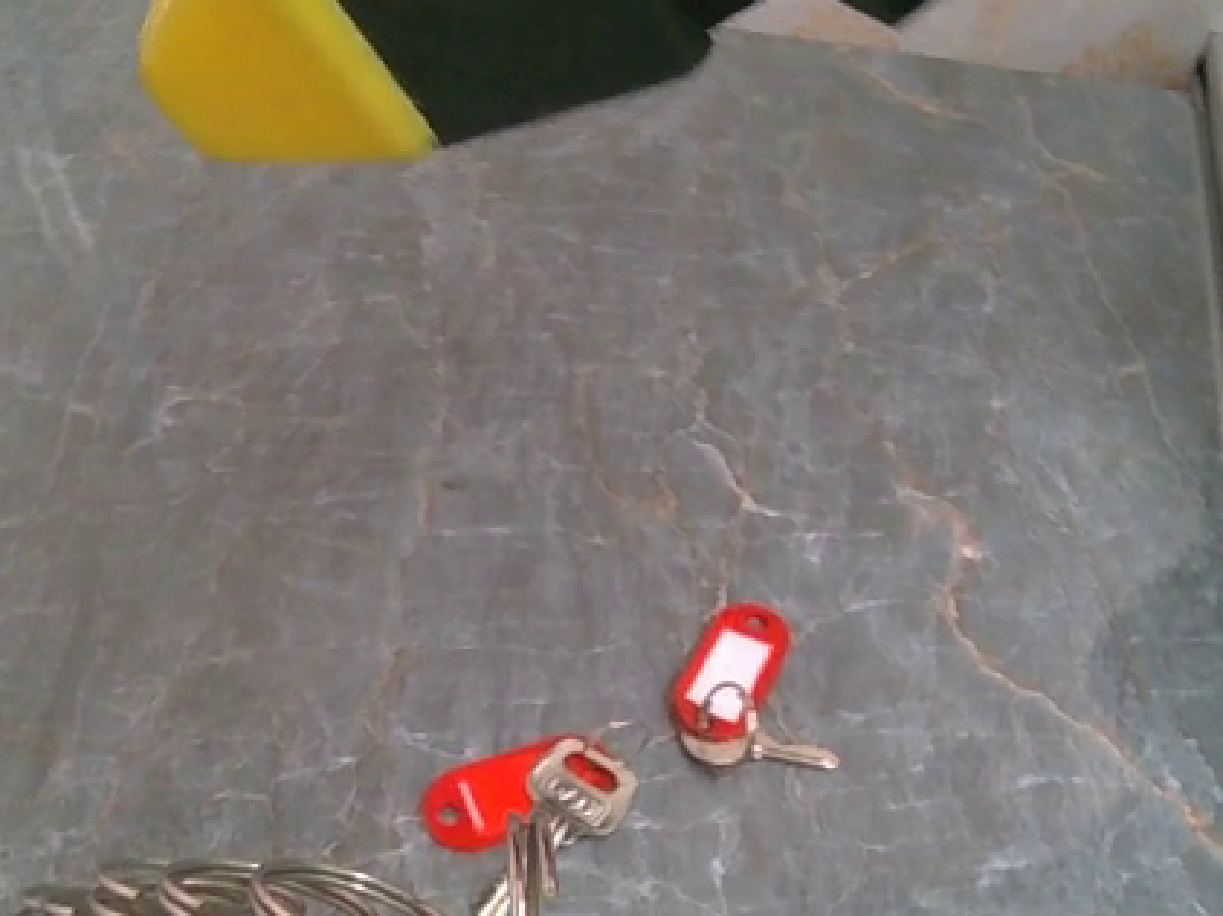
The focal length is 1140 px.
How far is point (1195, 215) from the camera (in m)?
0.455
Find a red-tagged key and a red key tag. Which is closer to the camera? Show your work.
Red-tagged key: at (746, 642), depth ~ 30.8 cm
Red key tag: at (468, 801), depth ~ 27.7 cm
Compare the depths: 27.7 < 30.8
Closer: red key tag
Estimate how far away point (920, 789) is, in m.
0.283
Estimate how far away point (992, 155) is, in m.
0.485
